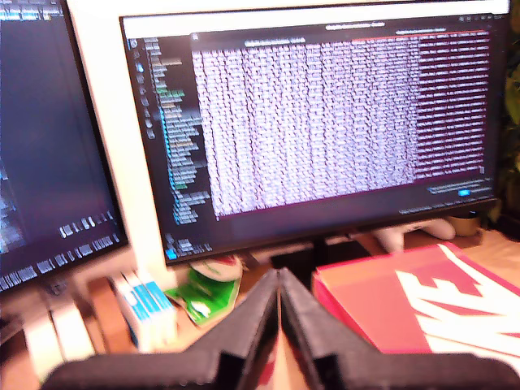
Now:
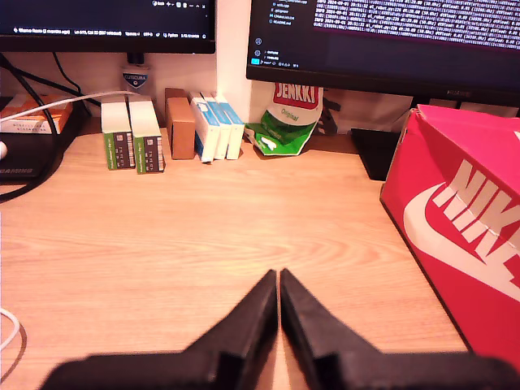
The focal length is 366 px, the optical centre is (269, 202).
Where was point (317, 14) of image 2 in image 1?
[216, 208]
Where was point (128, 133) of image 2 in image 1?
hidden
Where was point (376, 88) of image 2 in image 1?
[281, 245]
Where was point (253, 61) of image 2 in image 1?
[170, 255]
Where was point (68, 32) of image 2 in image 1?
out of view
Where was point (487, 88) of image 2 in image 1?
[366, 221]
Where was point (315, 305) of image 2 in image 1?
on the gripper
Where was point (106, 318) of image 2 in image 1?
out of view
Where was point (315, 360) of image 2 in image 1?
on the gripper
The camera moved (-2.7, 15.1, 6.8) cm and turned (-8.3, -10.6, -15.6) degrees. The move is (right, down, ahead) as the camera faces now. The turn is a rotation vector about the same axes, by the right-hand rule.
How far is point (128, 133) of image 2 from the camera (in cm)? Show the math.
Match in image 1: hidden, so can't triangulate
Depth ≈ 43.3 cm
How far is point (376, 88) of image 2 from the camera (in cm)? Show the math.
Match in image 1: (281, 245)
Lens distortion: small
Corrected for the turn = (281, 245) rotated by (8.3, 10.6, 15.6) degrees = (344, 204)
Disparity in y = 204 − 88 = 116 px
Pixels from centre = 204 − 202 = 2 px
Depth = (focal length × move down − pixels from centre × move ahead) / disparity = (366 × 15.1 − 2 × 6.8) / 116 = (5526.6 − 13.6) / 116 = 5513 / 116 = 47.5 cm
